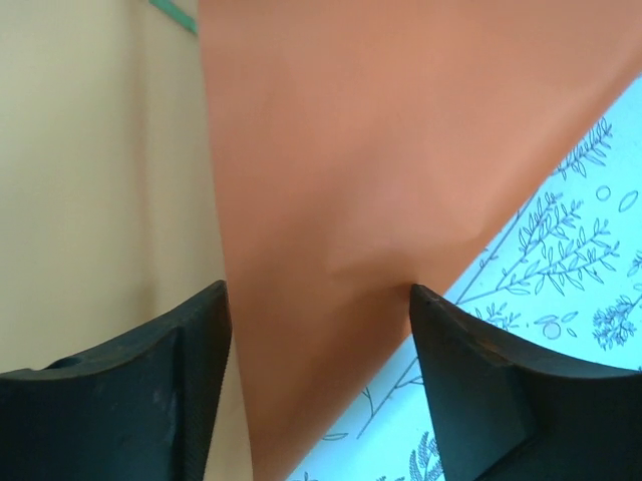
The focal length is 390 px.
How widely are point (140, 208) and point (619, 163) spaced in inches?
8.05

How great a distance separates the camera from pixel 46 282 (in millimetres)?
163

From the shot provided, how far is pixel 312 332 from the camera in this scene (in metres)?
0.16

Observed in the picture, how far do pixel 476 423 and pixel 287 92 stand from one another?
0.13 metres

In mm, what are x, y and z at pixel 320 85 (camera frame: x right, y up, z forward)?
(1, 62, 156)

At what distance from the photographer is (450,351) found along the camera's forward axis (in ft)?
0.33

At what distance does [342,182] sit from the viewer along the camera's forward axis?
0.512 feet

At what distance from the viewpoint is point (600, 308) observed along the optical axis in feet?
0.54

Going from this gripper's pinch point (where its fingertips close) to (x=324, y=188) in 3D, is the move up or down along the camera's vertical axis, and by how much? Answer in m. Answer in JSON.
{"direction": "up", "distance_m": 0.040}

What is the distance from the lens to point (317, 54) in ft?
0.51

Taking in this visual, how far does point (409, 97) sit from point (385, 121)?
0.01 metres

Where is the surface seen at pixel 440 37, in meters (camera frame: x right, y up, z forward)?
(0.050, 0.083, 0.158)

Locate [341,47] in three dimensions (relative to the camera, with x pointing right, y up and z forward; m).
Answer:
(0.010, 0.078, 0.157)

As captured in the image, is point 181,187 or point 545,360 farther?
point 181,187

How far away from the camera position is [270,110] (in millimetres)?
156

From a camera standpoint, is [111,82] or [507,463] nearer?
[507,463]

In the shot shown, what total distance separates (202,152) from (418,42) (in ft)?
0.33

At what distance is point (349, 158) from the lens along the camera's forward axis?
15.6 centimetres

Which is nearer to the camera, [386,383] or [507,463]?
[507,463]

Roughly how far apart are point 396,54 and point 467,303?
106 mm

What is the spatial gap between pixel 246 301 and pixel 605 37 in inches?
7.19

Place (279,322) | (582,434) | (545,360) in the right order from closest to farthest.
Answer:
(582,434)
(545,360)
(279,322)

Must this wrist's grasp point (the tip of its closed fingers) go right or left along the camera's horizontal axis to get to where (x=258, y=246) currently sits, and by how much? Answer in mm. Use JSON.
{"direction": "left", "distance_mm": 25}

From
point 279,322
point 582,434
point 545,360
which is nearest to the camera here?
point 582,434

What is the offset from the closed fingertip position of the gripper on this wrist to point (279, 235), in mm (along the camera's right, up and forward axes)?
(-16, 21, 6)

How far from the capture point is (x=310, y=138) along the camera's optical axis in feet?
0.51

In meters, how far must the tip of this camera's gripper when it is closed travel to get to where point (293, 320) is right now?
0.02
